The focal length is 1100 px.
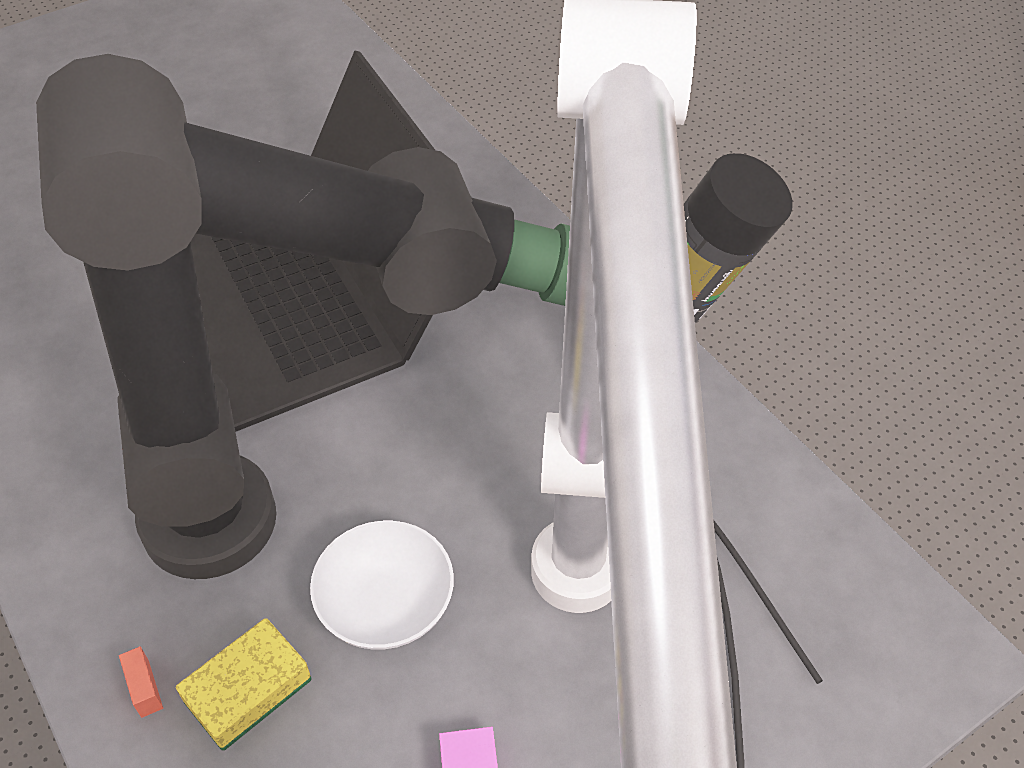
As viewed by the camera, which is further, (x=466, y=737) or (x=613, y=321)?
(x=466, y=737)

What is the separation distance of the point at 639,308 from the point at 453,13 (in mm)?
2400

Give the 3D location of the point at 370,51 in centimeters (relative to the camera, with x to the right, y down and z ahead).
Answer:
(-20.5, -48.2, 159.1)

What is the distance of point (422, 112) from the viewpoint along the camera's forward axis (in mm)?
1501

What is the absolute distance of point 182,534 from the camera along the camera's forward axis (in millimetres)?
1034

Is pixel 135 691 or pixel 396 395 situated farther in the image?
pixel 396 395

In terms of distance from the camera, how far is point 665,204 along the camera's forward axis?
56.8 cm

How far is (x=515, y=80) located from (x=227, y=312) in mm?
1514

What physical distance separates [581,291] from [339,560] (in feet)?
1.413

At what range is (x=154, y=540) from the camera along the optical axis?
1033 mm

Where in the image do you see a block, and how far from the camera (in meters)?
[140,682], 0.950 meters

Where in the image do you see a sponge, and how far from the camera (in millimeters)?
[244,683], 944 millimeters

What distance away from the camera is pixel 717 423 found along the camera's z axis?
1.165m

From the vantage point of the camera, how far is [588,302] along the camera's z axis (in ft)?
2.427

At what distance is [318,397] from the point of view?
1.180m

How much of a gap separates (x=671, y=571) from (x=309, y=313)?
0.827m

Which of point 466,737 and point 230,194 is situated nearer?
point 230,194

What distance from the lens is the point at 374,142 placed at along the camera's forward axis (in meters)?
1.248

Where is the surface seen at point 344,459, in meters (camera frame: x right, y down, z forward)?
(-0.173, 0.078, 1.135)
